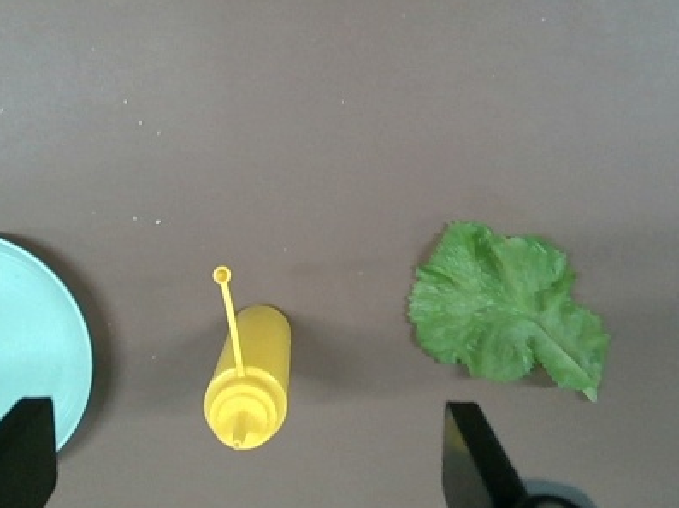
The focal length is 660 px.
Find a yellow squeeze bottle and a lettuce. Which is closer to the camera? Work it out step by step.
Yellow squeeze bottle: pixel (248, 387), depth ~ 36.6 cm
Lettuce: pixel (495, 310), depth ~ 49.5 cm
Compare the depths: 36.6 < 49.5
Closer to the camera: yellow squeeze bottle
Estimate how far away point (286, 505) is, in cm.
52.4
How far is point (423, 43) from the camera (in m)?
0.494
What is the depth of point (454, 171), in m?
0.501
